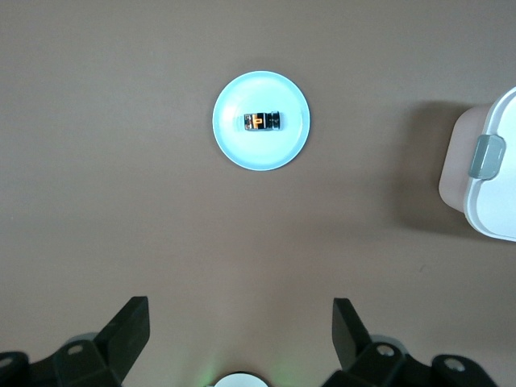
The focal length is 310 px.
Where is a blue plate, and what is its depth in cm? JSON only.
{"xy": [259, 92], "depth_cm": 59.8}
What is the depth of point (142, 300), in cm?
14.4
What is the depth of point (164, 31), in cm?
58.7
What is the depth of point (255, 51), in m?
0.589
